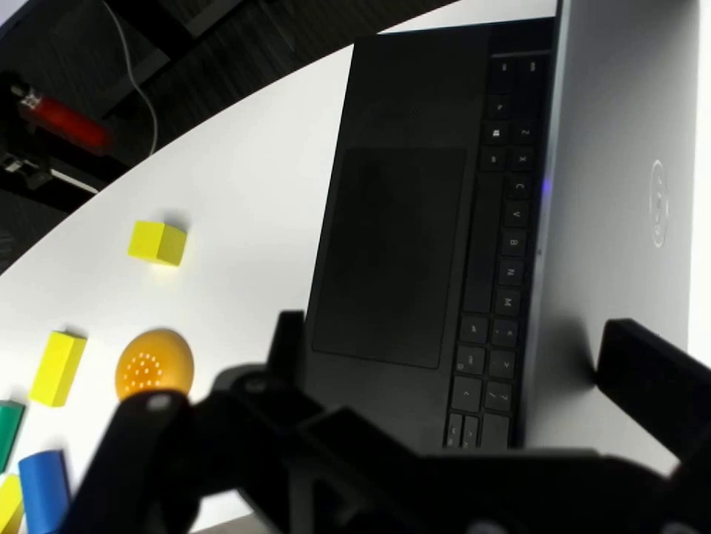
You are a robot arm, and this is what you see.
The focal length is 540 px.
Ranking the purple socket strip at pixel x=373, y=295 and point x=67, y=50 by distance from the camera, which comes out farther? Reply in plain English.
I'd need a view that shows the purple socket strip, and this one doesn't.
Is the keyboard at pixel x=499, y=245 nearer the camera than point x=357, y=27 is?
Yes.
